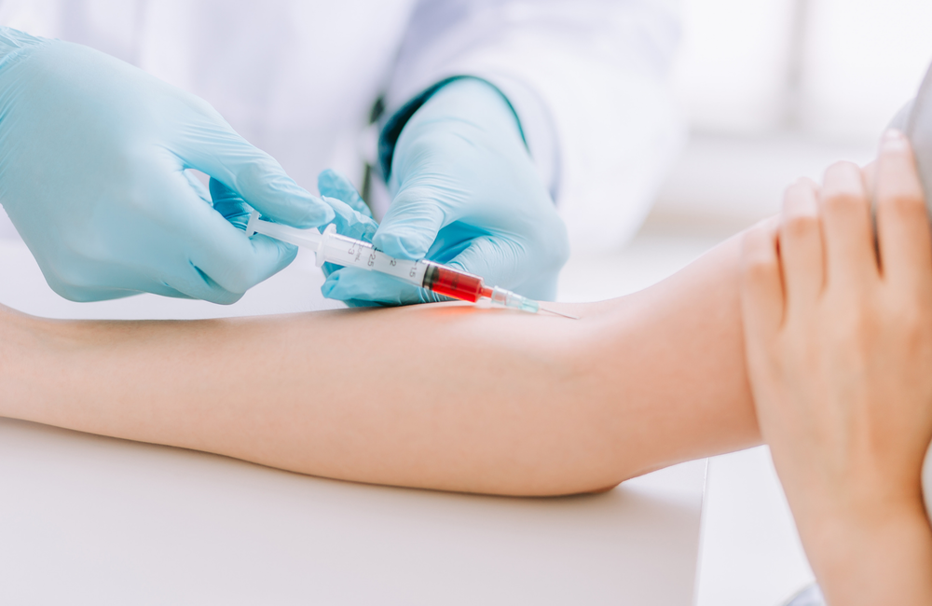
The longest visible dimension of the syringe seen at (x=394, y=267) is 130 millimeters.
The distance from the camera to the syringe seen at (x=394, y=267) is 333 millimeters.
